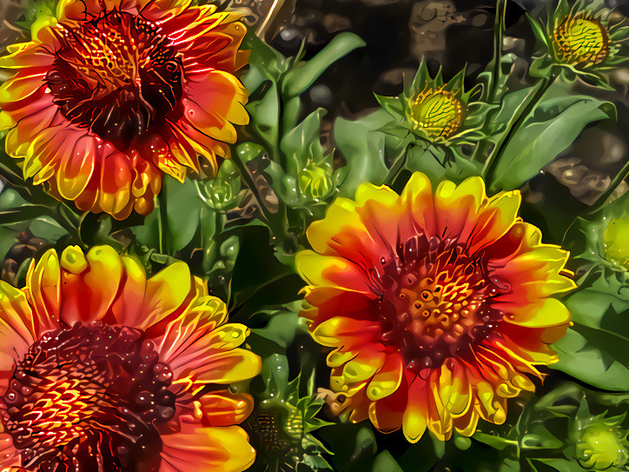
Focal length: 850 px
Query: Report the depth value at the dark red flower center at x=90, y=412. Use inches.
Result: I'd say 7.6 inches.
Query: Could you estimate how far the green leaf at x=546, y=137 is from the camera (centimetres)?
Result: About 20.7 centimetres from the camera.
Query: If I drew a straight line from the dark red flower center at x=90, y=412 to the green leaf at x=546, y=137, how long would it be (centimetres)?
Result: They're about 12.8 centimetres apart.
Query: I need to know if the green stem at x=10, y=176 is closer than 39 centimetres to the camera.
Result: yes
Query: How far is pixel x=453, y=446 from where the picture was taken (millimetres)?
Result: It's about 205 millimetres away.
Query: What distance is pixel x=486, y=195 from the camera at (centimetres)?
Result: The camera is 20.2 centimetres from pixel x=486, y=195.
